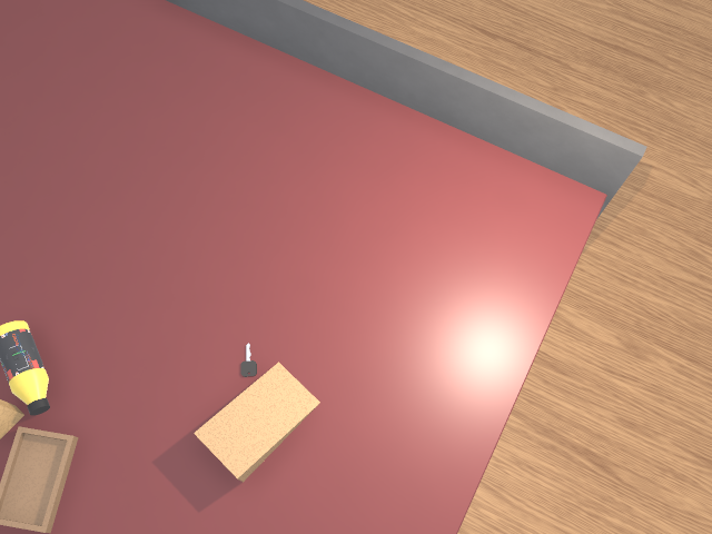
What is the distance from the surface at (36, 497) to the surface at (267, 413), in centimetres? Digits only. 36.2
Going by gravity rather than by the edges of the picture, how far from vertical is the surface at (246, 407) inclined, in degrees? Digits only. 71
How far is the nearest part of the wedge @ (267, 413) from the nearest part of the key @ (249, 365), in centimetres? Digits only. 1.1
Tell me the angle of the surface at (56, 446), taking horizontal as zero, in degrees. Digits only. 0
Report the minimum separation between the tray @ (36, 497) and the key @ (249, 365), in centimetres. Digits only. 26.4
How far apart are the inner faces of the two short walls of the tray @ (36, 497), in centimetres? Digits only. 12.4
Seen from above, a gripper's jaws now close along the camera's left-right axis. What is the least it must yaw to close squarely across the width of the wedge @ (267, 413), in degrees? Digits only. 44
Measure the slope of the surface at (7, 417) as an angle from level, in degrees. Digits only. 90
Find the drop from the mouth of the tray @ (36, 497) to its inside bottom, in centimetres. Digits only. 1.2
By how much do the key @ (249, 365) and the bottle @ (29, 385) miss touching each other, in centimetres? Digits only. 29.2
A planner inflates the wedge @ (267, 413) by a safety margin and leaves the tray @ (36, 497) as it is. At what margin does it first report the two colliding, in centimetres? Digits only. 18.9
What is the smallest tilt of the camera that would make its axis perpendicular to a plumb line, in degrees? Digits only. 69
